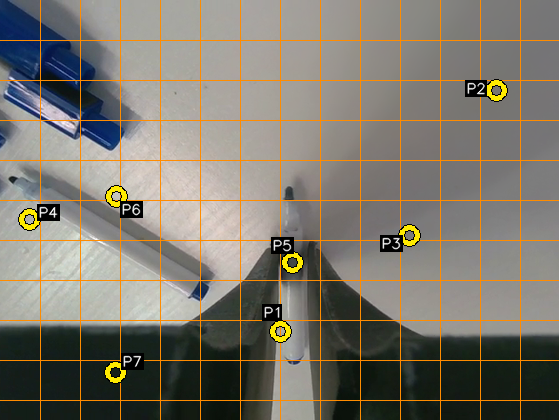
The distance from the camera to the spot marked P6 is 146 mm.
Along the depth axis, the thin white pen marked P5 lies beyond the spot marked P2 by 35 mm.
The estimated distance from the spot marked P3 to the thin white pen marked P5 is 46 mm.
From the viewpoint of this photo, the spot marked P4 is 157 mm away.
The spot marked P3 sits 141 mm from the camera.
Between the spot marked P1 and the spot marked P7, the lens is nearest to the spot marked P7.
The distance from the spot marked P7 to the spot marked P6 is 125 mm.
